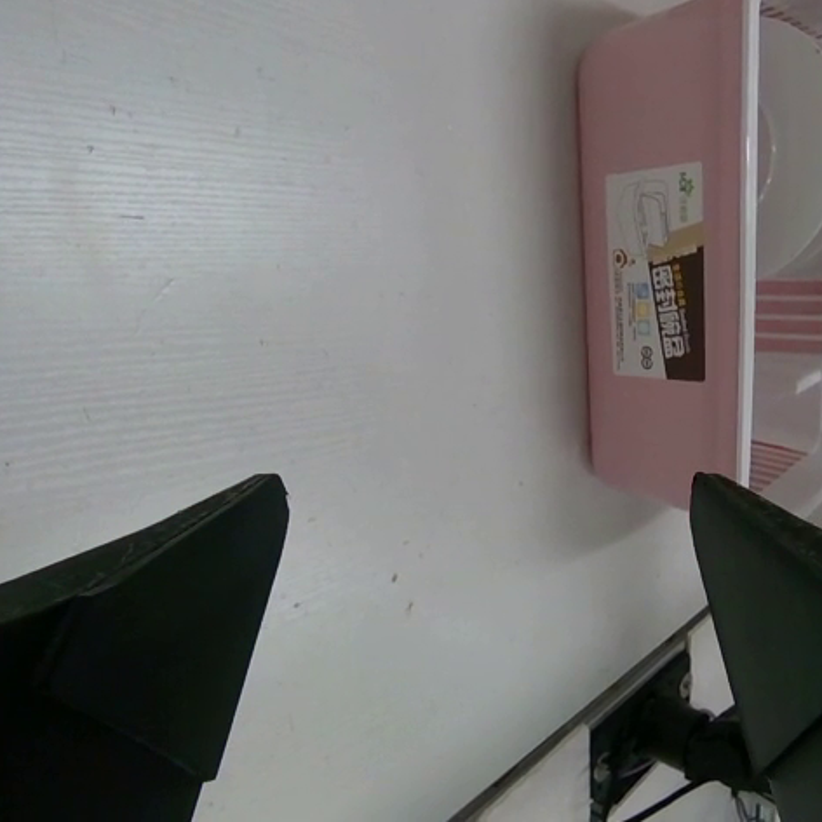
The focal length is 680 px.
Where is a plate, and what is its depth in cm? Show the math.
Location: (805, 121)
Endpoints: (801, 252), (804, 34)
Apparent size = sqrt((804 - 801)^2 + (252 - 34)^2) = 218 px
True size ≈ 13.5 cm
Distance = focal length * true size / apparent size = 680 * 13.5 / 218 = 42.1 cm
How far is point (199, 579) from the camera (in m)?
0.110
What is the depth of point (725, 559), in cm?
12.7
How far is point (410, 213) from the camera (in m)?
0.411
